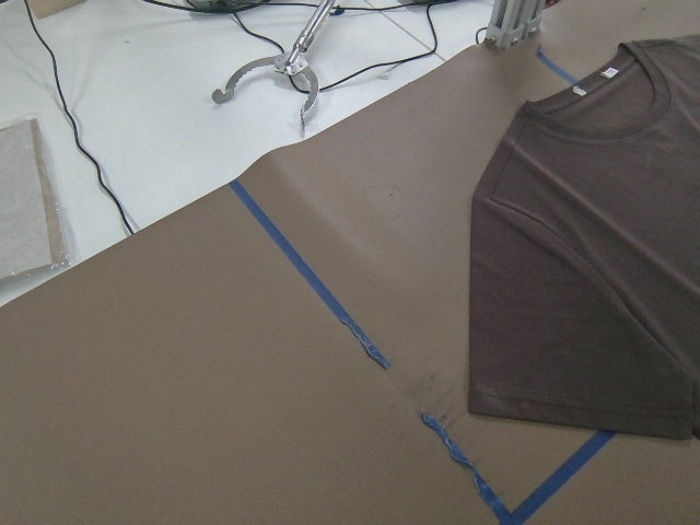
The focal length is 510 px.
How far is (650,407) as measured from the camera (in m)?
0.40

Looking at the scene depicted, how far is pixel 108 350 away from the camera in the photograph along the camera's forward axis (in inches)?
17.30

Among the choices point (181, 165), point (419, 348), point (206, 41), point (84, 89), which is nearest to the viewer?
point (419, 348)

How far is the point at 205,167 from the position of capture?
0.68 metres

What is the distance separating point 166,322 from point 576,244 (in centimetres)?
38.6

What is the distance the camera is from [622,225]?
49.3 cm

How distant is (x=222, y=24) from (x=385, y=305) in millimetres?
624

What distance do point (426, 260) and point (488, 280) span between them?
0.06 metres

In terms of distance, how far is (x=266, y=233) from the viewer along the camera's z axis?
1.633 ft

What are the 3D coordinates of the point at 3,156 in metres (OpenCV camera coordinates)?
(-0.466, -0.146, 0.680)

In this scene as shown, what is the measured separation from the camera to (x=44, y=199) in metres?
0.64

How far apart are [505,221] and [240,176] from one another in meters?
0.28

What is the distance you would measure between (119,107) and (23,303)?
1.259ft

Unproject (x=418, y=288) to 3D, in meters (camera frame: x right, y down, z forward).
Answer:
(0.062, 0.021, 0.464)

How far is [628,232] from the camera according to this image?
48.9 centimetres

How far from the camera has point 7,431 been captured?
0.41m

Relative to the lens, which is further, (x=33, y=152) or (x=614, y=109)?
(x=33, y=152)

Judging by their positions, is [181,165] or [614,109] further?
[181,165]

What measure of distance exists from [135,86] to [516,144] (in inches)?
22.15

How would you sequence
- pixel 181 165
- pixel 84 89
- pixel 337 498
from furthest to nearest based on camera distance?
1. pixel 84 89
2. pixel 181 165
3. pixel 337 498

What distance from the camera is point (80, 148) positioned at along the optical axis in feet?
2.30

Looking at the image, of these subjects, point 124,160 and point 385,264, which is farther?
point 124,160

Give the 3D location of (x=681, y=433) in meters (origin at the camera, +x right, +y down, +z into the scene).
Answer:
(0.257, 0.131, 0.393)
